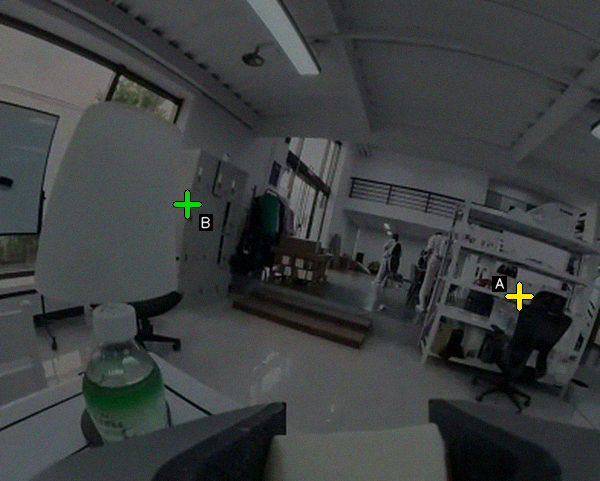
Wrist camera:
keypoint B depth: 2.7m
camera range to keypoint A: 1.8m
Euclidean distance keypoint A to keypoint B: 3.9m
